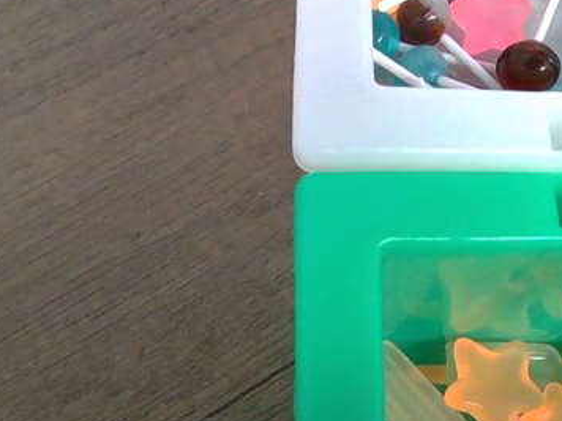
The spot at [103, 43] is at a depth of one hundred seventy-seven millimetres.
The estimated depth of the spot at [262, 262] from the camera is one hundred fifty-four millimetres.
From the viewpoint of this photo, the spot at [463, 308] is one hundred six millimetres away.
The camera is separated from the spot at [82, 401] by one hundred forty-three millimetres.
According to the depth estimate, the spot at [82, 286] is one hundred fifty-three millimetres from the camera.
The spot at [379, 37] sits one hundred fifty-seven millimetres from the camera.
